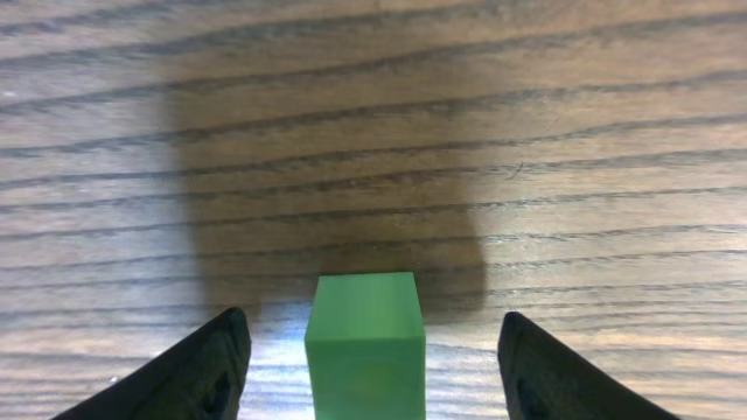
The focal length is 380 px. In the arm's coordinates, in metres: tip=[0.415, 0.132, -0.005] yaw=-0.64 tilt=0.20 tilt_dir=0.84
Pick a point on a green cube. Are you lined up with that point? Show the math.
Green cube: at (364, 329)
Spot straight below the gripper: (373, 331)
Gap right in the picture: about -0.002 m
Gap up in the picture: about 0.009 m
Picture right, in the arm's axes = (cos(yaw), sin(yaw)) = (cos(-0.64), sin(-0.64)) = (0.802, -0.597)
Picture up, in the arm's axes = (-sin(yaw), cos(yaw)) = (0.597, 0.802)
Move = gap right * picture right + gap up * picture up = -0.002 * (0.802, -0.597) + 0.009 * (0.597, 0.802) = (0.004, 0.008) m
Goal = tip + move = (0.415, 0.132) + (0.004, 0.008) = (0.419, 0.140) m
Length of the move = sqrt(0.004^2 + 0.008^2) = 0.009 m
Lined up (within 0.02 m)? 0.009 < 0.02, so yes
